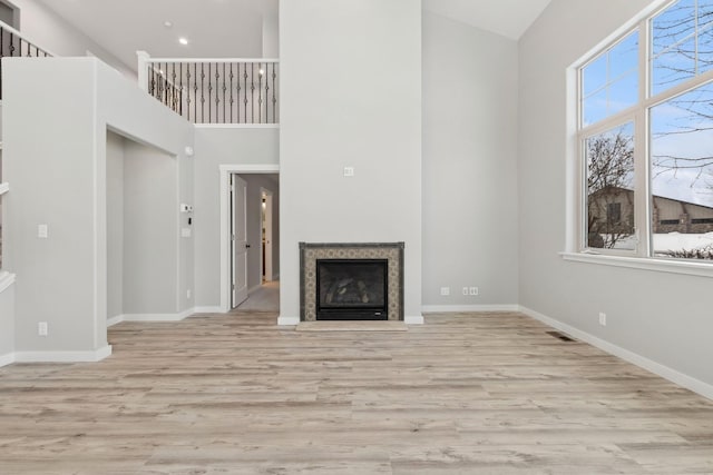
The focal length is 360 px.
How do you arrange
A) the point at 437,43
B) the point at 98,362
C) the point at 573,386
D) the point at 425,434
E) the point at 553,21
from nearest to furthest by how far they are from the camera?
the point at 425,434, the point at 573,386, the point at 98,362, the point at 553,21, the point at 437,43

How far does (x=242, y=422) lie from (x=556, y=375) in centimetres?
245

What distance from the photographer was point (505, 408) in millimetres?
2395

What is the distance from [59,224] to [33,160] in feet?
1.99

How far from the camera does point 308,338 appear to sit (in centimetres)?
406

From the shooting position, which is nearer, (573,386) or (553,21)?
(573,386)

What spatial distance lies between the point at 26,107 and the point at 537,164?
18.6 feet

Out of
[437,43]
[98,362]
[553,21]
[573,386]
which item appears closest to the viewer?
[573,386]

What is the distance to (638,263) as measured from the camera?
10.2 feet

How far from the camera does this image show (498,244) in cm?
541

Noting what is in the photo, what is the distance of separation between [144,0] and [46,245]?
205 inches

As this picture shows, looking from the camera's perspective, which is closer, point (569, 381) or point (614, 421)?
point (614, 421)

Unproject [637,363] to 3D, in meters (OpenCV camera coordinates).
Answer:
(2.47, 1.10, 3.17)

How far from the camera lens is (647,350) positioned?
3076mm

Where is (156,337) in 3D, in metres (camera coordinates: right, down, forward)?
(-2.26, 1.13, 4.09)

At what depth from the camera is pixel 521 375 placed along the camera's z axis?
9.71 feet

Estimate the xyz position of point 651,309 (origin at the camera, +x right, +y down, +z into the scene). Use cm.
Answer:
(248, 61, 304)

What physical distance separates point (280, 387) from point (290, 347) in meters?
0.99

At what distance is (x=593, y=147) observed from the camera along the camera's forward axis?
4.01 meters

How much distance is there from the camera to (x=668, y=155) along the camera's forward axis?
304 cm

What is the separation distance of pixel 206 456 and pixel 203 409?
544 mm

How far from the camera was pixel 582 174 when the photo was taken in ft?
13.7

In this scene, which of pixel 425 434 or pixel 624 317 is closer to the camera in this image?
pixel 425 434
